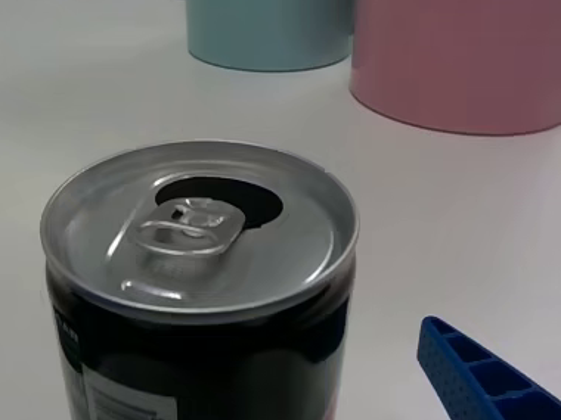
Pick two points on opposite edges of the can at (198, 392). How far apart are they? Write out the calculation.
Real size ≈ 4.7 cm
Edges: (68, 392), (335, 392)
Size in pixels = 335 - 68 = 267 px
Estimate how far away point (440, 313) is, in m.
0.223
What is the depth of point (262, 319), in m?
0.079
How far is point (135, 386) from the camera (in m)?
0.084
